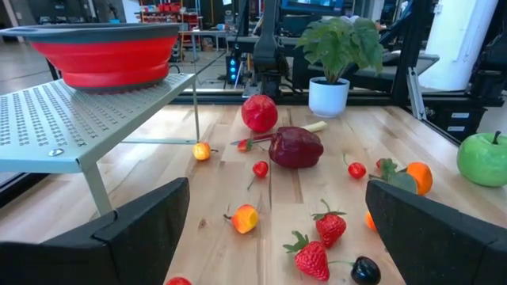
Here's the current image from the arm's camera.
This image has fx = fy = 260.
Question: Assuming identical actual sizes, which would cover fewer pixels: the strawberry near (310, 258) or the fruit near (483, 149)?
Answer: The fruit

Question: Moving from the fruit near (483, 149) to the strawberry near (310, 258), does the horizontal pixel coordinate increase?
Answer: No

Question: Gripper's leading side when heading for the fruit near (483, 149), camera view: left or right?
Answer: Right

